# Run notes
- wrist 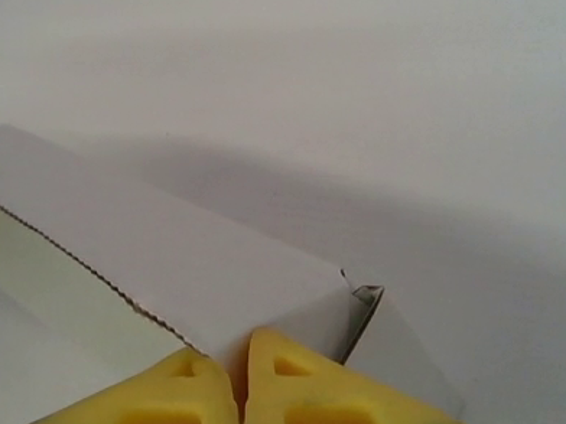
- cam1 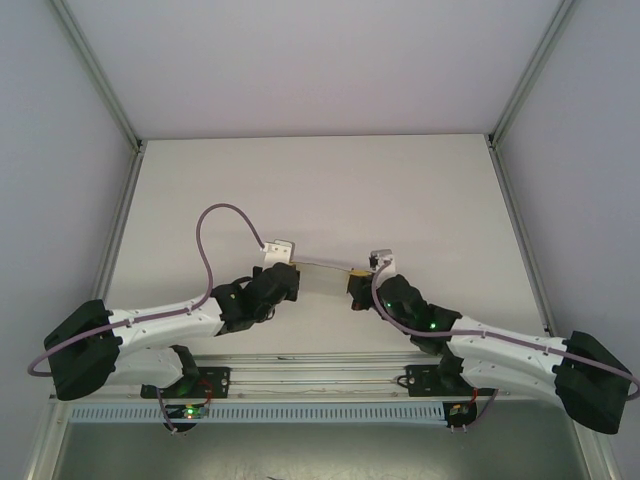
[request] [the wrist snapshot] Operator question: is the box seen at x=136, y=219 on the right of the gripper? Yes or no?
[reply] no
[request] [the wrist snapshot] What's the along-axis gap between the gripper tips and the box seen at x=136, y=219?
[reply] 49 millimeters
